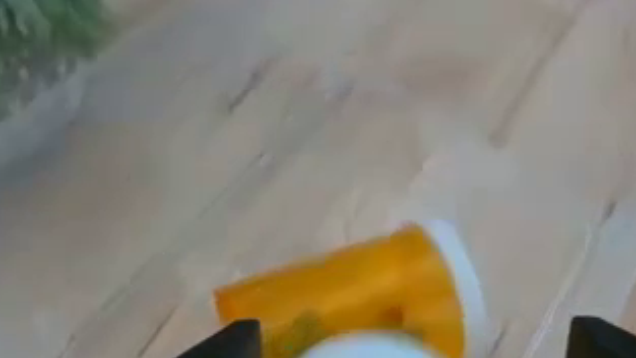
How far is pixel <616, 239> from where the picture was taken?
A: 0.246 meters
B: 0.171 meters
A
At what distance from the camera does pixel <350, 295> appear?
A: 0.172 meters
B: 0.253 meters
A
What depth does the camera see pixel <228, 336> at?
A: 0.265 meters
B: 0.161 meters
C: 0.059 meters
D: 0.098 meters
D
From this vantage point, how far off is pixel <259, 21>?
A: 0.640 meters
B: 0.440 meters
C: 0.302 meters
C
